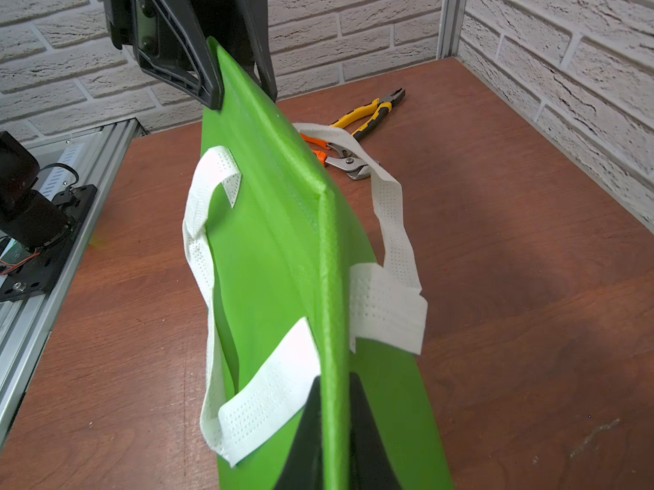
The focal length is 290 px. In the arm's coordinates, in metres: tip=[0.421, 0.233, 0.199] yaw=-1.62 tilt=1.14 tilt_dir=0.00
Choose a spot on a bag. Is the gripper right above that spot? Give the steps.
Bag: at (318, 316)
Going straight down, the gripper lands at: (339, 393)
Offset right in the image ≈ -0.003 m
Offset up in the image ≈ 0.013 m
Image right, in the arm's axes = (cos(yaw), sin(yaw)) = (cos(-1.62), sin(-1.62)) = (-0.049, -0.999)
Image up, in the arm's axes = (-sin(yaw), cos(yaw)) = (0.999, -0.049)
Move = offset right × image right + offset up × image up = -0.003 × (-0.049, -0.999) + 0.013 × (0.999, -0.049) = (0.013, 0.002) m
Target = tip + move = (0.421, 0.233) + (0.013, 0.002) = (0.434, 0.235) m
Distance to move = √(0.013² + 0.002²) = 0.013 m
Lined up (within 0.02 m)? 0.013 < 0.02, so yes
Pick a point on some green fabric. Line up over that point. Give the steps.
Green fabric: at (315, 228)
Going straight down, the gripper lands at: (339, 393)
Offset right in the image ≈ -0.003 m
Offset up in the image ≈ 0.037 m
Image right, in the arm's axes = (cos(yaw), sin(yaw)) = (cos(-1.62), sin(-1.62)) = (-0.049, -0.999)
Image up, in the arm's axes = (-sin(yaw), cos(yaw)) = (0.999, -0.049)
Move = offset right × image right + offset up × image up = -0.003 × (-0.049, -0.999) + 0.037 × (0.999, -0.049) = (0.037, 0.001) m
Target = tip + move = (0.421, 0.233) + (0.037, 0.001) = (0.458, 0.234) m
Distance to move = √(0.037² + 0.001²) = 0.037 m
Lined up already (within 0.02 m)? 0.037 ≥ 0.02, so no
